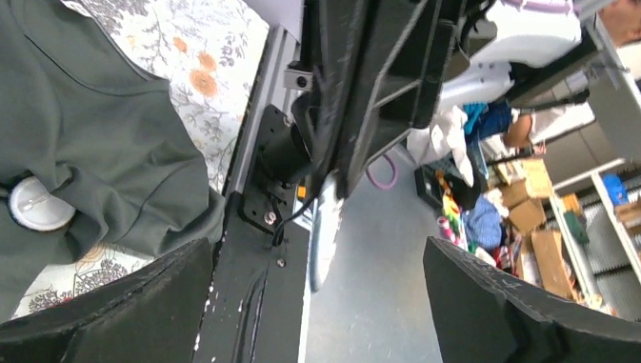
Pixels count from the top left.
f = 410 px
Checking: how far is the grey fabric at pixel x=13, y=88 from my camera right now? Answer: 32.0 centimeters
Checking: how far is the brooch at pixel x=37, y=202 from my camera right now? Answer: 29.9 centimeters
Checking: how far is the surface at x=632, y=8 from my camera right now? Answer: 117.0 centimeters
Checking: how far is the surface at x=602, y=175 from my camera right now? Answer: 393.1 centimeters
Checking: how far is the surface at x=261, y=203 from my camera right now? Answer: 48.2 centimeters
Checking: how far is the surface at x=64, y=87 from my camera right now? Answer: 37.0 centimeters
